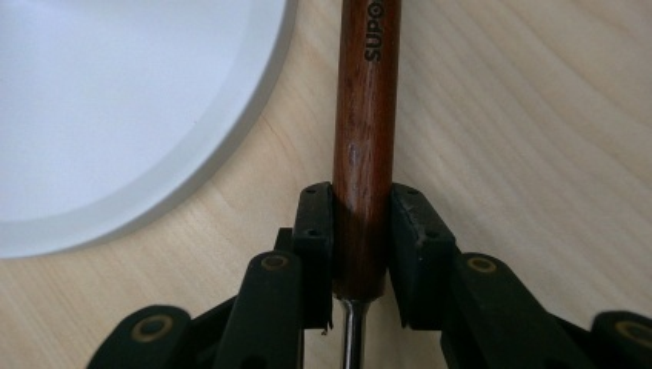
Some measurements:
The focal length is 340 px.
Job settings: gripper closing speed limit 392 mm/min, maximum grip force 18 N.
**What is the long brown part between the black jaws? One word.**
Handle.

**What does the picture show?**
A black two-fingered gripper closes around the brown wooden handle of a utensil with a metal shaft, next to a round white object on a pale wood-grain surface.

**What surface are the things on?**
They are on a pale surface with a wood grain.

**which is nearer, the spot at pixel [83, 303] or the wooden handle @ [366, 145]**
Looking at the spot at pixel [83, 303] and the wooden handle @ [366, 145], what sits nearer the lens is the wooden handle @ [366, 145].

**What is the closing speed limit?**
The closing speed limit is 392 mm/min.

